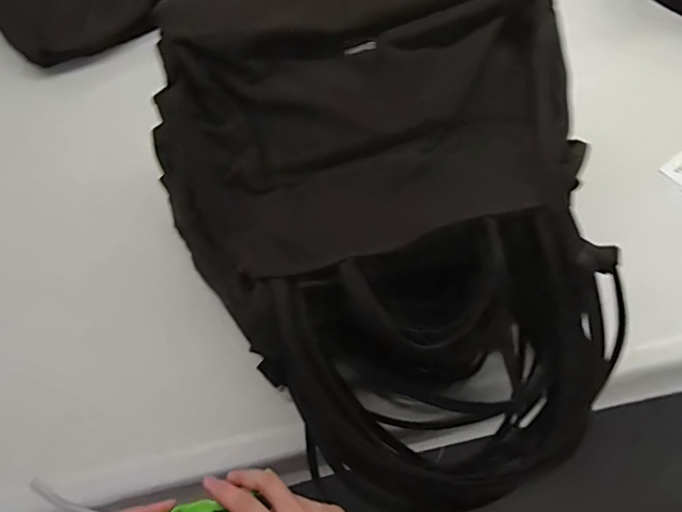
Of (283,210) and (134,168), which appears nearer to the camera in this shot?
(283,210)

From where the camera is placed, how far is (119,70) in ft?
3.144

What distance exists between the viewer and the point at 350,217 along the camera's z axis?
1.634 feet

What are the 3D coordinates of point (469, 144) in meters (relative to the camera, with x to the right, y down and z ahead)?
(0.135, -0.118, 0.537)

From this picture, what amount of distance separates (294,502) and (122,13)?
2.966ft

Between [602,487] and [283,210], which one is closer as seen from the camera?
[283,210]

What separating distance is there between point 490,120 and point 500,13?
0.103 m

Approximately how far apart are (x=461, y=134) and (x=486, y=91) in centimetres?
4.9

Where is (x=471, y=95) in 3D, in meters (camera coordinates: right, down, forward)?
(0.136, -0.168, 0.531)

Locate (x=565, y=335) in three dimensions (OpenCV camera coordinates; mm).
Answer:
(221, 78, 505)

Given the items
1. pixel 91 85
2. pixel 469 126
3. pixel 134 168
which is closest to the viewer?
pixel 469 126

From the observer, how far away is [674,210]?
73.8 centimetres

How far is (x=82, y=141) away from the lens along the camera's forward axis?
1.021 meters

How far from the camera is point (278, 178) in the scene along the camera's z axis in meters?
0.500

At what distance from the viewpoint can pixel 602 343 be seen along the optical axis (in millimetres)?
495

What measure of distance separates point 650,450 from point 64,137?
1438mm

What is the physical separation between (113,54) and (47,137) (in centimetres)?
22.5

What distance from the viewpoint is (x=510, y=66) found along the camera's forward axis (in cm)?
52.4

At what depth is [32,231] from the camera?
106.0 centimetres

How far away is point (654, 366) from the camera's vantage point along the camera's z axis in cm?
64.5

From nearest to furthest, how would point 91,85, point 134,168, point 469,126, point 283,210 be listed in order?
1. point 283,210
2. point 469,126
3. point 91,85
4. point 134,168

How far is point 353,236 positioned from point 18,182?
873 mm

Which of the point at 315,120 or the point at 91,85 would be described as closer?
the point at 315,120
